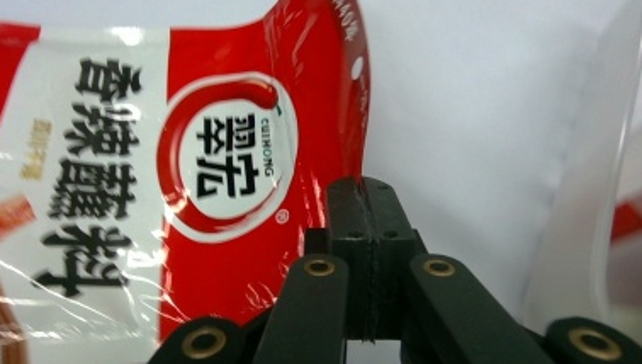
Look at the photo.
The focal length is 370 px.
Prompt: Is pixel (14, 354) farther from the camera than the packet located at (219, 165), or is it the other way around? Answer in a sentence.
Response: The packet located at (219, 165) sits farther back.

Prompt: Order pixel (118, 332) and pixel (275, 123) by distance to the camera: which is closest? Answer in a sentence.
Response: I'd say pixel (118, 332).

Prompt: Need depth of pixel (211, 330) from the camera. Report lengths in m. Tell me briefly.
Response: Depth: 0.058 m.

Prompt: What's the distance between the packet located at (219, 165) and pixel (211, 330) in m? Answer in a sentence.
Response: I get 0.096 m.

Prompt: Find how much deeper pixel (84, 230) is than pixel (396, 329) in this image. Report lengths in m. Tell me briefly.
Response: Around 0.050 m, I think.

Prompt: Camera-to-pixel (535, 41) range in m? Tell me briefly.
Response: 0.206 m, roughly.

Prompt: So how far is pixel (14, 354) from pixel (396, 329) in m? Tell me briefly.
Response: Around 0.112 m, point to point.

